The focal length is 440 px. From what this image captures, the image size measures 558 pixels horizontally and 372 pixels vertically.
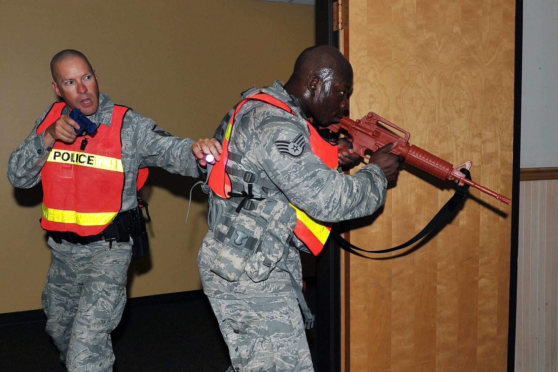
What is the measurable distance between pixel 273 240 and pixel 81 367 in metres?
1.11

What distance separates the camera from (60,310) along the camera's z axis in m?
2.27

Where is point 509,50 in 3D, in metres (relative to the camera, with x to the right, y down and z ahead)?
(1.23, -0.72, 2.37)

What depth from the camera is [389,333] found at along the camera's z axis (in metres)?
2.20

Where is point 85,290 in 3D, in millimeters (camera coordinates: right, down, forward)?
(-901, 489, 2070)

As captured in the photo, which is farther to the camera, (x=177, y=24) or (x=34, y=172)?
(x=177, y=24)

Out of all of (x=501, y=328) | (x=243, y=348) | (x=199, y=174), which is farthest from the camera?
(x=501, y=328)

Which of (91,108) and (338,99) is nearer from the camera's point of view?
(338,99)

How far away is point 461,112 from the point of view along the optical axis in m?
2.27

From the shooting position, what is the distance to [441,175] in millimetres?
1859

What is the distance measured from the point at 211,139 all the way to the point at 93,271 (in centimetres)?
94

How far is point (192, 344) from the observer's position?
331 cm

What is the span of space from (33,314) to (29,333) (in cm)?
22

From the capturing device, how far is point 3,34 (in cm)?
342

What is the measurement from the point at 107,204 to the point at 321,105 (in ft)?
3.94

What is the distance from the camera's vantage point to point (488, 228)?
2.41 m

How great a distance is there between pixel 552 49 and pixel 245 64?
2.52 meters

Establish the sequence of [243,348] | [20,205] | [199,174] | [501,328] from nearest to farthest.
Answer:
[243,348] < [199,174] < [501,328] < [20,205]

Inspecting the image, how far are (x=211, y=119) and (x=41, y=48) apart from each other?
147cm

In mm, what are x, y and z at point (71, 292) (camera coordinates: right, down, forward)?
(-1048, 539, 2240)

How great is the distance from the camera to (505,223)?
2451 millimetres

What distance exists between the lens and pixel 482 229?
7.85 ft
